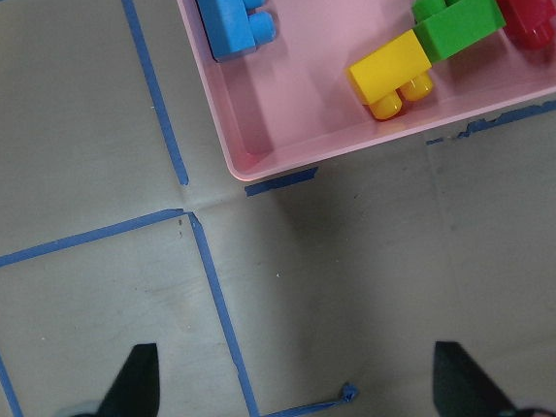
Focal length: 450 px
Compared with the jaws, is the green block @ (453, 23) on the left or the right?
right
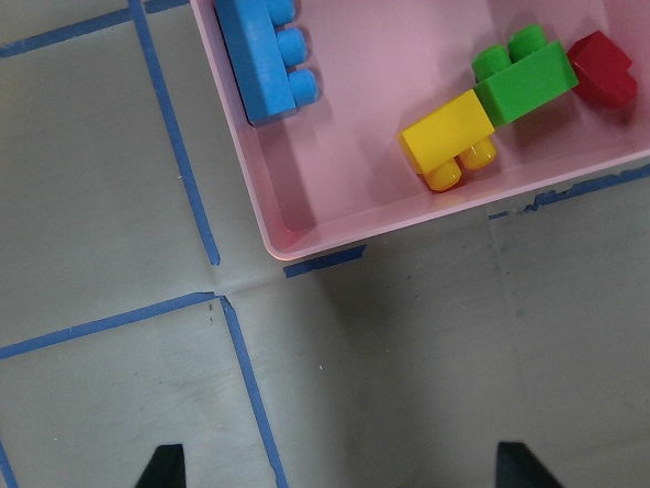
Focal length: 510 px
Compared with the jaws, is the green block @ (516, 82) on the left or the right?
right
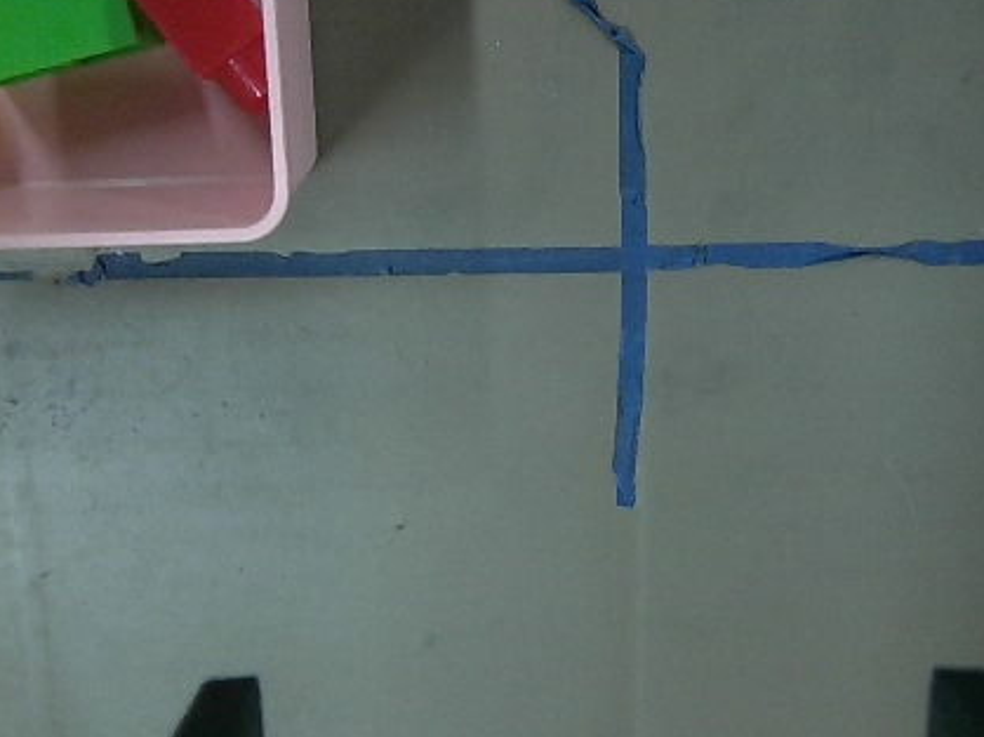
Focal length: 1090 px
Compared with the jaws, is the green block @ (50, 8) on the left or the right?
left
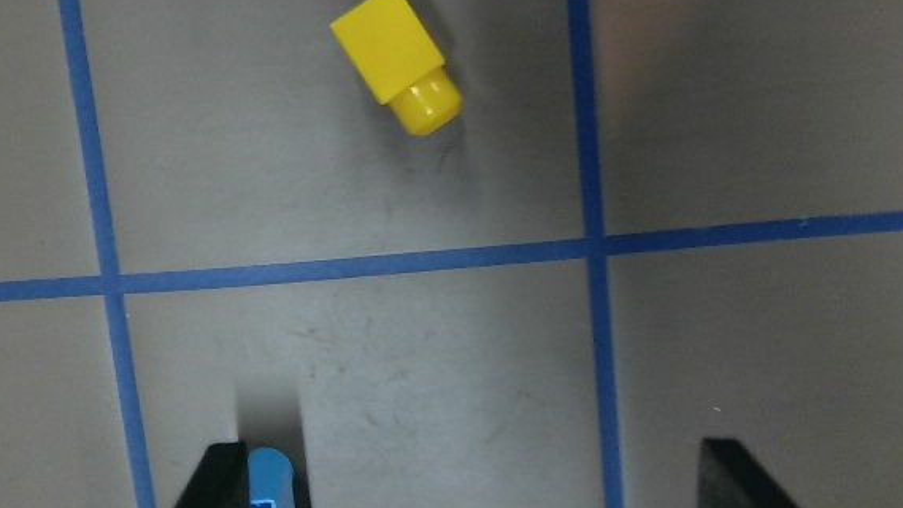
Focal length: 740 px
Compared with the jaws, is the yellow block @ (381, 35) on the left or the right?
left
